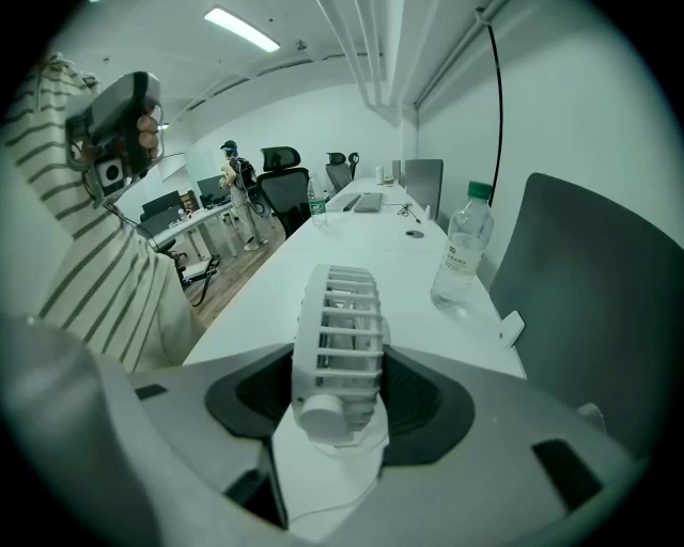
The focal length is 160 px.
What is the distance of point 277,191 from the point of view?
1.036m

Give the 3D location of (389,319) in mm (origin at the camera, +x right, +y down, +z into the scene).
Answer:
(88, 92, 271)

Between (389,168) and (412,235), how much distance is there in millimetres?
2742

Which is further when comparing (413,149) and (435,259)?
(413,149)

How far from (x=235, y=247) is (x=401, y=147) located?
3.116 meters

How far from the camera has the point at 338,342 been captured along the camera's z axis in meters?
0.085

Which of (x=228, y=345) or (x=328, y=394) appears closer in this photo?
(x=328, y=394)

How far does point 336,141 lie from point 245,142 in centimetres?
221.0

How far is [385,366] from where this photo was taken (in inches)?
3.11

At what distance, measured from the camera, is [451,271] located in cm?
22.6

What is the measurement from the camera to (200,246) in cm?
273.4

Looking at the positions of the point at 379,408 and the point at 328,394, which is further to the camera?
the point at 379,408

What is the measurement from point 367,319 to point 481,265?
0.864 meters

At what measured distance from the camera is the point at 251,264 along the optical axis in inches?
80.35

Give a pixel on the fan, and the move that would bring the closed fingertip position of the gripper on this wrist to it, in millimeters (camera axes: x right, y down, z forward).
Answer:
[342,311], offset (9, -28, -15)

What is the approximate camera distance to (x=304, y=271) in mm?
417

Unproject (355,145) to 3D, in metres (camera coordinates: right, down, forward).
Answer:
(0.284, -2.237, 2.520)

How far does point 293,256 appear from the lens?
491 millimetres
